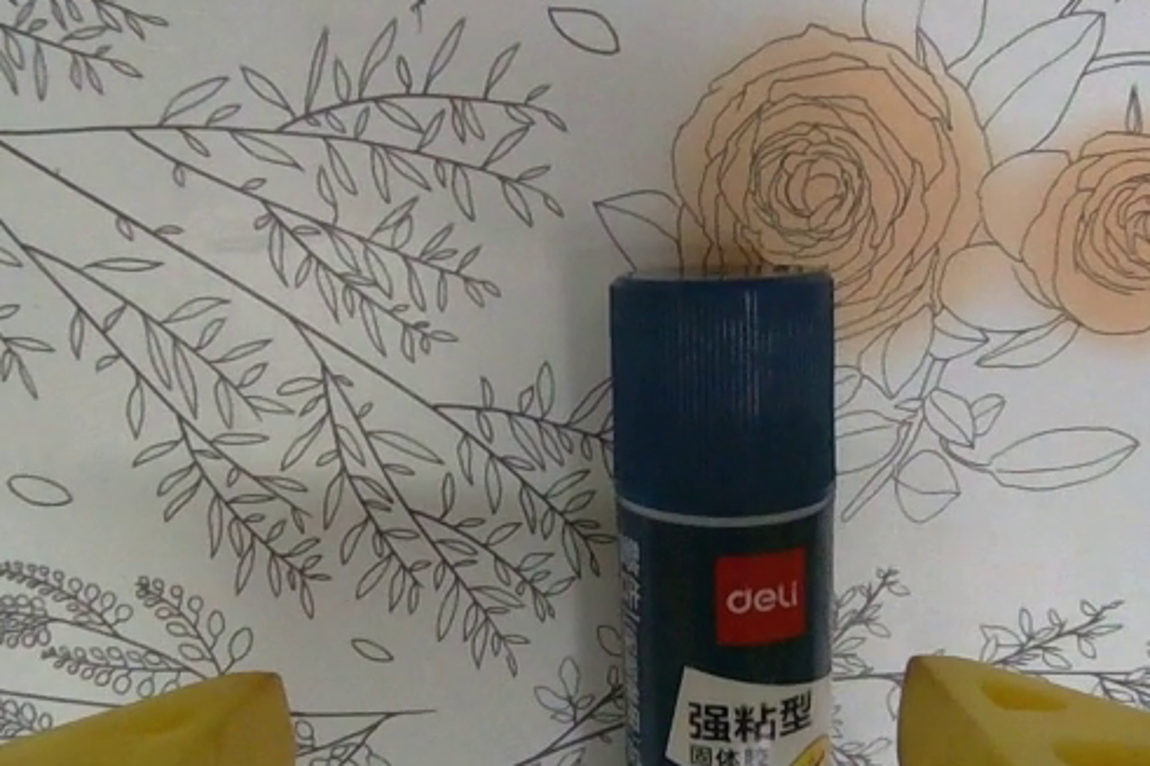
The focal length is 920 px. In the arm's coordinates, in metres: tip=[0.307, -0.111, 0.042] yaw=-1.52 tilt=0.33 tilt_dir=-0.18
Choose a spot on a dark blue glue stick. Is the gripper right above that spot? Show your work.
Dark blue glue stick: pixel (724, 589)
Going straight down, the gripper lands at: (569, 603)
Offset right in the image ≈ 0.015 m
Offset up in the image ≈ 0.010 m
Image right, in the arm's axes = (cos(yaw), sin(yaw)) = (cos(-1.52), sin(-1.52)) = (0.051, -0.999)
Image up, in the arm's axes = (-sin(yaw), cos(yaw)) = (0.999, 0.051)
Move = offset right × image right + offset up × image up = 0.015 × (0.051, -0.999) + 0.010 × (0.999, 0.051) = (0.011, -0.014) m
Goal = tip + move = (0.307, -0.111) + (0.011, -0.014) = (0.318, -0.125) m
Distance to move = √(0.011² + (-0.014)²) = 0.018 m
Lined up (within 0.02 m)? 0.018 < 0.02, so yes
